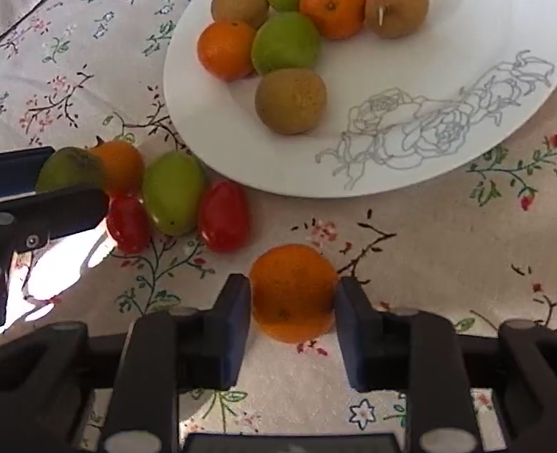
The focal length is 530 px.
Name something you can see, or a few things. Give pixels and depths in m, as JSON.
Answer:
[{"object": "small orange", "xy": [121, 165], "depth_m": 0.232}]

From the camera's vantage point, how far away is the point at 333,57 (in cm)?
24.1

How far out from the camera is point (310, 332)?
0.474ft

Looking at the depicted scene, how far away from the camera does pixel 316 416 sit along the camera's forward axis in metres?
0.180

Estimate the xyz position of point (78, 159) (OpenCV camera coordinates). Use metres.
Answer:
(-0.080, -0.025, 0.202)

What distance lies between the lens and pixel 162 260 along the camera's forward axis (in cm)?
22.6

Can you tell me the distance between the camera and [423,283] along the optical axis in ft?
0.614

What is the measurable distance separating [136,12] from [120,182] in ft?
0.489

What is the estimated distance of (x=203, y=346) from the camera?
96 millimetres

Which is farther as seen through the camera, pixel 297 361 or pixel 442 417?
pixel 297 361

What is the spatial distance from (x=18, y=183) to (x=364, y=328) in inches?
6.40

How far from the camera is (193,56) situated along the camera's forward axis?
0.871 ft

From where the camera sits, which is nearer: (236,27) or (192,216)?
(192,216)

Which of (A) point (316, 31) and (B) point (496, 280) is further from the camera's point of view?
(A) point (316, 31)

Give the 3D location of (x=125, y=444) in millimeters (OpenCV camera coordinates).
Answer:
(-19, 27, 61)

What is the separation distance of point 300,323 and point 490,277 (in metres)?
0.080

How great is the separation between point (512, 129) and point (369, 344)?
11.7cm

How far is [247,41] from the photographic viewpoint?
23.8 centimetres
